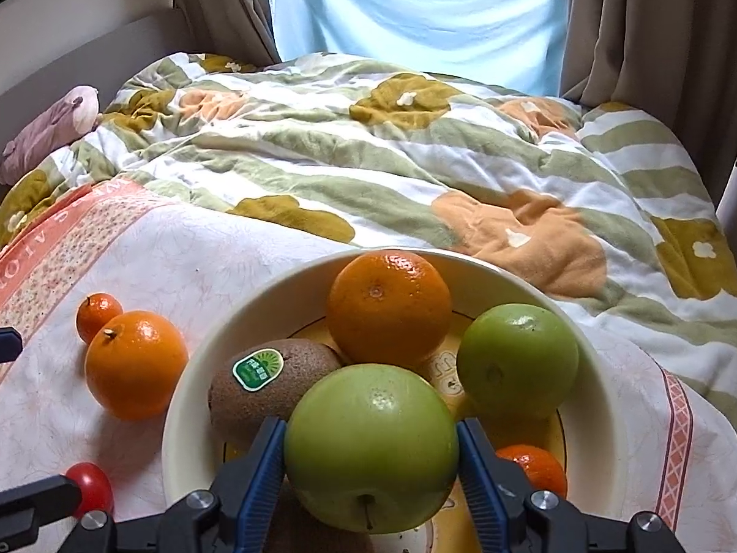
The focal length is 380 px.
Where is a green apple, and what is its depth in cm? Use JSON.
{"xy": [370, 444], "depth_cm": 9.3}
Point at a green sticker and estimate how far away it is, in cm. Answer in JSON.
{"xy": [261, 367], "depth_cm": 14.8}
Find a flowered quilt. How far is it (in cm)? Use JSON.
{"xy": [591, 204], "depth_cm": 51.0}
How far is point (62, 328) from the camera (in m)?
0.23
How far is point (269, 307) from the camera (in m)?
0.19
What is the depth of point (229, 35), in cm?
109.1
